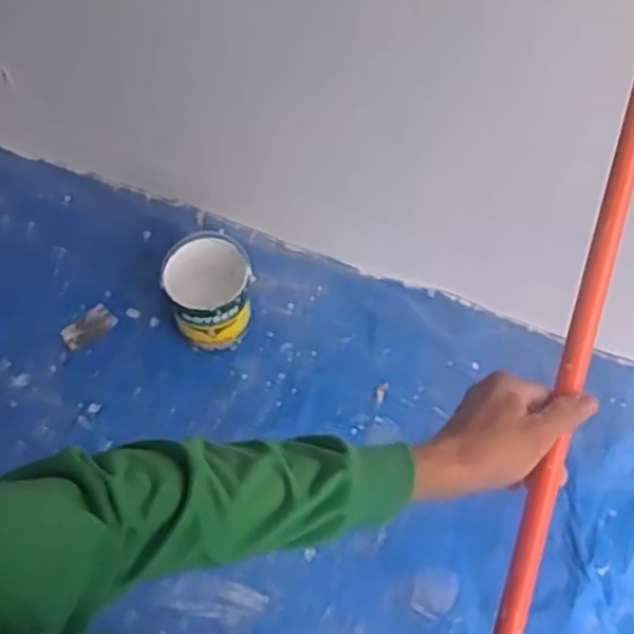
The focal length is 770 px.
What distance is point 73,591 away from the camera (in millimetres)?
370

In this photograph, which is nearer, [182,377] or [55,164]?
[182,377]

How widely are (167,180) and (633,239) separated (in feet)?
3.71

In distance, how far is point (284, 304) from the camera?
1.71 m

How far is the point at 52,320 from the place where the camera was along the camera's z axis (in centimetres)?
167.9

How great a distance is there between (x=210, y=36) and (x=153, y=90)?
194mm

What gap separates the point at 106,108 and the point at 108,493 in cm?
163.2

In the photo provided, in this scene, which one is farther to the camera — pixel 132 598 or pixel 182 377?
pixel 182 377

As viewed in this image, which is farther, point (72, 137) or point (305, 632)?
point (72, 137)

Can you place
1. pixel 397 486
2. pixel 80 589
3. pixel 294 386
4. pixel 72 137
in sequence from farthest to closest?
1. pixel 72 137
2. pixel 294 386
3. pixel 397 486
4. pixel 80 589

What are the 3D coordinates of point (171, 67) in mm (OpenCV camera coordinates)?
(-355, -612, 1867)

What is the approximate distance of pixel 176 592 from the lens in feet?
4.83

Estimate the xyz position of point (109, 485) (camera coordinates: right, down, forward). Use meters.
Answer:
(-0.111, 0.090, 0.421)

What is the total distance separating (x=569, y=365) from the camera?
568 mm

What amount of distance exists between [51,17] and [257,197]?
63.1 centimetres

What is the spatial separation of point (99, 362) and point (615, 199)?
1289 millimetres

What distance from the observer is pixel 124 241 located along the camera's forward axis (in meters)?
1.76

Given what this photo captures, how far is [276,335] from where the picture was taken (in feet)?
5.55

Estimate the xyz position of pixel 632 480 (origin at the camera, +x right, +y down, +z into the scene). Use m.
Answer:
(0.619, 0.319, 1.527)

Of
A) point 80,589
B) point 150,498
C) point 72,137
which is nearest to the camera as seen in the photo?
point 80,589

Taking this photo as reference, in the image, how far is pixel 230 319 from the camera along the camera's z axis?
1570 millimetres

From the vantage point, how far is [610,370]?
1597 mm
